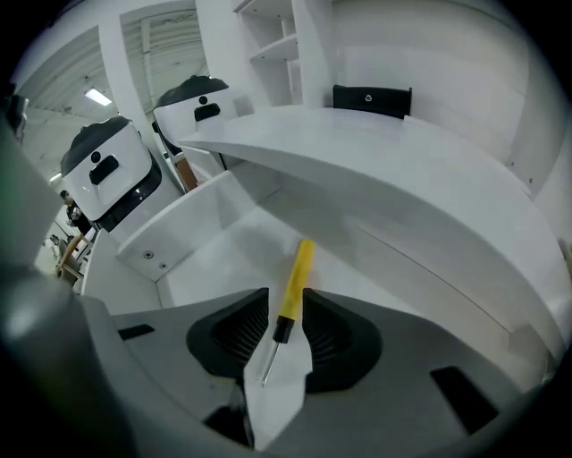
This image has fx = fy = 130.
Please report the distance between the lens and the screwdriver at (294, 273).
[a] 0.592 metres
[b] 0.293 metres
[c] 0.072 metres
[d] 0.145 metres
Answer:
[d] 0.145 metres
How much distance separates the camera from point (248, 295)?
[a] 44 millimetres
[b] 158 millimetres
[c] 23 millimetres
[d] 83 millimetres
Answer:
[d] 83 millimetres
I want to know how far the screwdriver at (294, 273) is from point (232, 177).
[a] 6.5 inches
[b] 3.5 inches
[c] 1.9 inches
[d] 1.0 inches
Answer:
[a] 6.5 inches
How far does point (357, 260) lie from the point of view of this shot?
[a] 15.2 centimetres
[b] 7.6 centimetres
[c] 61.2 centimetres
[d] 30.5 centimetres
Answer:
[a] 15.2 centimetres
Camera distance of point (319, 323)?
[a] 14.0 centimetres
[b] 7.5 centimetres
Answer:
[b] 7.5 centimetres
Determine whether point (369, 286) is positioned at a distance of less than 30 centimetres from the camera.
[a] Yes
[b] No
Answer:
[a] Yes
